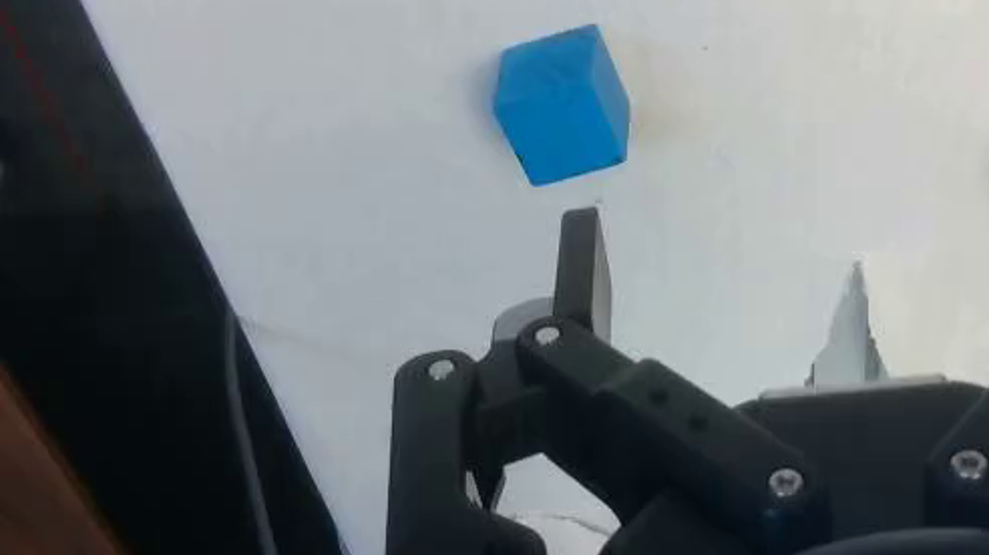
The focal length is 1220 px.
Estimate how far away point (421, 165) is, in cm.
65.2
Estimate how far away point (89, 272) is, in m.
1.565
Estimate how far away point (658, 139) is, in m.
0.634
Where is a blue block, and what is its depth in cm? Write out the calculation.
Position in the image: (559, 105)
Opposite edges: (541, 38), (580, 173)
Size in the image = sqrt((580 - 541)^2 + (173 - 38)^2) = 141 px
True size: about 6.6 cm
Distance from the camera = focal length * true size / size in the image = 1220 * 6.6 / 141 = 57.1 cm
